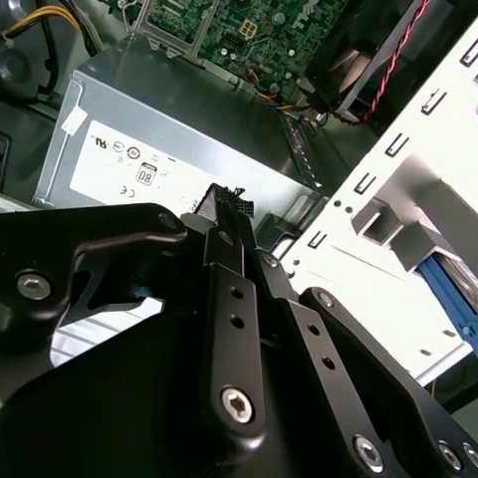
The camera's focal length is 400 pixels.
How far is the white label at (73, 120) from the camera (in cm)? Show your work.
Real size ≈ 1.4 cm
Endpoints: (66, 131), (82, 109)
Size in pixels = sqrt((82 - 66)^2 + (131 - 109)^2) = 27 px
Depth = focal length * real size / size in pixels = 400 * 1.4 / 27 = 20.7 cm
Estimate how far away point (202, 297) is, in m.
0.092
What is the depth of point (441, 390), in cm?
175.4
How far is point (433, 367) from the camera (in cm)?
50.9
